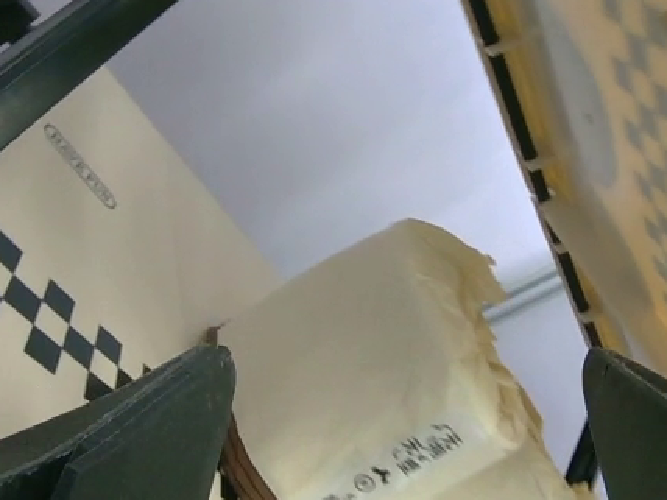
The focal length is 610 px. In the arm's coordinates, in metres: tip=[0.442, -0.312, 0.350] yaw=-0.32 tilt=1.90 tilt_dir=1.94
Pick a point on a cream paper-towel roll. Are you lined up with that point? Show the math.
Cream paper-towel roll: pixel (376, 401)
Going straight down, the gripper lands at: (406, 366)
Gap right in the image ≈ 0.026 m, ignoring height (the point only appears left of the landing spot because of the viewpoint)
Gap up in the image ≈ 0.088 m, ignoring height (the point only appears below the landing spot because of the viewpoint)
Image right, in the arm's axes = (cos(yaw), sin(yaw)) = (cos(-0.32), sin(-0.32)) = (0.949, -0.315)
Image up, in the arm's axes = (-sin(yaw), cos(yaw)) = (0.315, 0.949)
Move = gap right × image right + gap up × image up = 0.026 × (0.949, -0.315) + 0.088 × (0.315, 0.949) = (0.052, 0.075) m
Goal = tip + move = (0.442, -0.312) + (0.052, 0.075) = (0.494, -0.237) m
Length of the move = √(0.052² + 0.075²) = 0.091 m
Lined up (within 0.02 m)? 0.091 ≥ 0.02, so no
